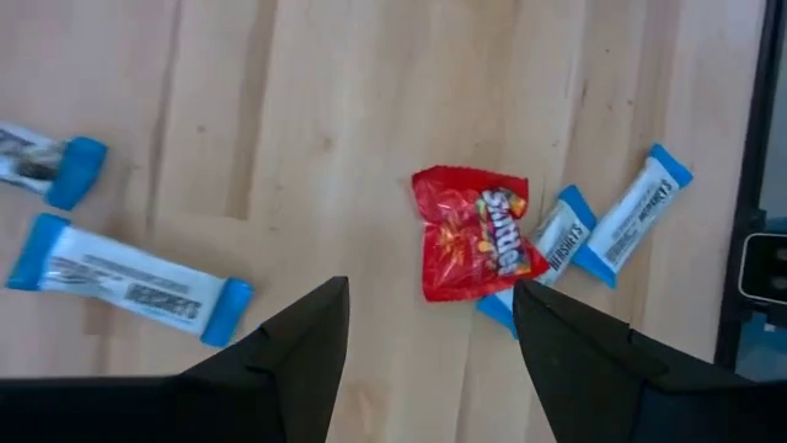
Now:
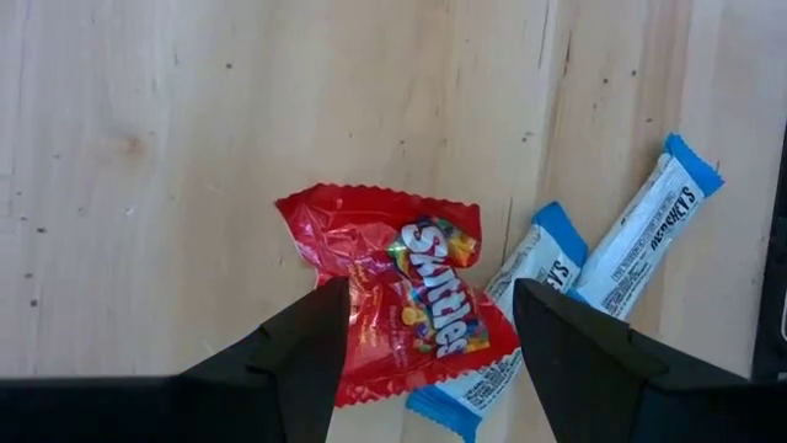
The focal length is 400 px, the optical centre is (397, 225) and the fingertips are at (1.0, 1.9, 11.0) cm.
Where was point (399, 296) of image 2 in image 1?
[478, 234]
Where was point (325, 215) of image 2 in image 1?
[437, 185]
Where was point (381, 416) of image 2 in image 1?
[460, 313]
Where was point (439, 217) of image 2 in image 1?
[504, 186]
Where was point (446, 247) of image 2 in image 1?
[508, 204]
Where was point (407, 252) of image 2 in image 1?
[486, 205]
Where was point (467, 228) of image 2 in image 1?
[521, 193]
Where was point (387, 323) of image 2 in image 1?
[470, 250]
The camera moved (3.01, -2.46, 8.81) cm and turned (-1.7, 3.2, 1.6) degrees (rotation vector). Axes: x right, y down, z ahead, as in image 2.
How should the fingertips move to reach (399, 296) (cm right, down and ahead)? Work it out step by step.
In image 1: (478, 234)
Lens distortion: small
With the camera's turn undone = (478, 234) rotated by (1.7, -3.2, -1.6) degrees = (455, 220)
Disparity in y = 220 − 296 = -76 px
Pixels from centre = 220 − 225 = -5 px
Depth = (focal length × move down − pixels from centre × move ahead) ÷ disparity = (400 × (-2.46) − (-5) × 8.81) ÷ (-76) = (-984 − (-44.05)) ÷ (-76) = -939.95 ÷ (-76) = 12.4 cm
Right of the camera = (x − centre x) × depth ÷ focal length = (399 − 397) × 12.4 ÷ 400 = 0.1 cm
Down from the camera = (y − centre y) × depth ÷ focal length = (296 − 225) × 12.4 ÷ 400 = 2.2 cm
From the fingertips = (right, down, depth) − fingertips = (0.1, 2.2, 12.4) − (1.0, 1.9, 11.0) = (-0.9, 0.3, 1.4) cm
Would the fingertips close on that exact spot? maybe
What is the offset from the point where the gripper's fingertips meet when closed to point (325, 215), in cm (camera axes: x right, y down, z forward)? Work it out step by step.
In image 1: (437, 185)
Lens distortion: small
With the camera's turn undone = (437, 185) rotated by (1.7, -3.2, -1.6) degrees = (413, 172)
Disparity in x = 413 − 325 = 88 px
Pixels from centre = 413 − 397 = 16 px
Depth = (focal length × move right − pixels from centre × move ahead) ÷ disparity = (400 × 3.01 − 16 × 8.81) ÷ 88 = (1204 − 140.96) ÷ 88 = 1063.04 ÷ 88 = 12.1 cm
Right of the camera = (x − centre x) × depth ÷ focal length = (325 − 397) × 12.1 ÷ 400 = -2.2 cm
Down from the camera = (y − centre y) × depth ÷ focal length = (215 − 225) × 12.1 ÷ 400 = -0.3 cm
From the fingertips = (right, down, depth) − fingertips = (-2.2, -0.3, 12.1) − (1.0, 1.9, 11.0) = (-3.2, -2.2, 1.1) cm
Would the fingertips close on that exact spot? no
